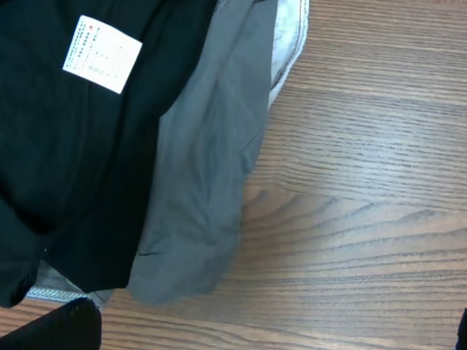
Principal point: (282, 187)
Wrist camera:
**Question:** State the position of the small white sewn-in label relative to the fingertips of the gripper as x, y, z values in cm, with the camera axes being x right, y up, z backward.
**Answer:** -8.1, 9.6, -7.7

